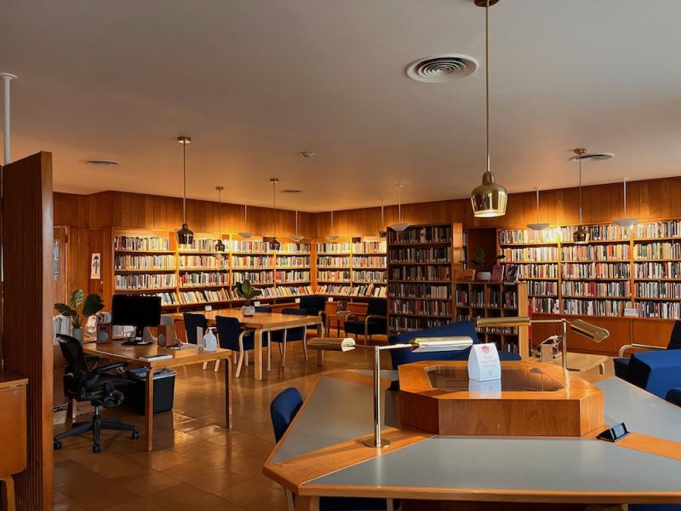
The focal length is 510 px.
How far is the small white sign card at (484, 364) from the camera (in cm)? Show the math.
Edge pixels: (484, 343), (484, 381)
True size ~ 20.4 cm
Size in the image = 381 - 343 = 38 px
Depth = focal length * true size / size in the image = 510 * 20.4 / 38 = 273.8 cm
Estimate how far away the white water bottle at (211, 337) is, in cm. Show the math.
Edge pixels: (210, 327), (210, 351)
True size ~ 22.8 cm
Size in the image = 351 - 327 = 24 px
Depth = focal length * true size / size in the image = 510 * 22.8 / 24 = 484.5 cm
